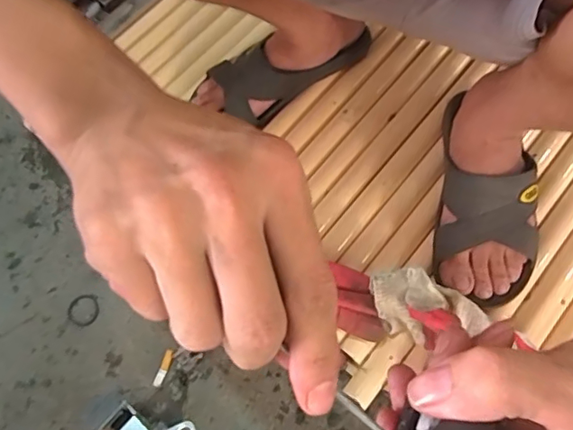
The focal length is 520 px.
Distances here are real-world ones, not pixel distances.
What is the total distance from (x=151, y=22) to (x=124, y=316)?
1.336ft

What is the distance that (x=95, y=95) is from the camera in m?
0.203

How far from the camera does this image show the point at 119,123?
0.196 meters

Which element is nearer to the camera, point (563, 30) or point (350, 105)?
point (563, 30)

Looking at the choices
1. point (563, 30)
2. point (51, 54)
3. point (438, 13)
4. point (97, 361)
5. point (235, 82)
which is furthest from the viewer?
point (235, 82)

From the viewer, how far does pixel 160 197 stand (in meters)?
0.158

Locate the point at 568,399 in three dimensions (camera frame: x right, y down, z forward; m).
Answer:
(0.090, 0.059, 0.177)

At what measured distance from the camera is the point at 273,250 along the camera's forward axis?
0.174 meters

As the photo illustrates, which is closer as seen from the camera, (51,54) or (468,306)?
(51,54)

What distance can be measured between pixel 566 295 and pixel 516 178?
0.137m

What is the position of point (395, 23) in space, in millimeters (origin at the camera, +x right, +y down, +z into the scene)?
(106, -187, 508)

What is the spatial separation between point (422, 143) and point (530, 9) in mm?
312

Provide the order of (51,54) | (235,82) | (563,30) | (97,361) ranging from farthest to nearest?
(235,82) → (97,361) → (563,30) → (51,54)

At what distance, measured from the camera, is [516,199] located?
0.527m

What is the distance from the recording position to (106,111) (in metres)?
0.200

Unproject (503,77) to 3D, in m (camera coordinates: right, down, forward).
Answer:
(0.196, -0.126, 0.482)

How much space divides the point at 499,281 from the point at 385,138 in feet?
0.664

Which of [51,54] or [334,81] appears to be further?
[334,81]

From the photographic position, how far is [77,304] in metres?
0.588

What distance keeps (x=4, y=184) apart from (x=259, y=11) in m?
0.399

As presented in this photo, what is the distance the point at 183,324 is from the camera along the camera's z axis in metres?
0.169

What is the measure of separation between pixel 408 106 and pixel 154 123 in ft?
1.626

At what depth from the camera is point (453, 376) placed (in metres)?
0.185
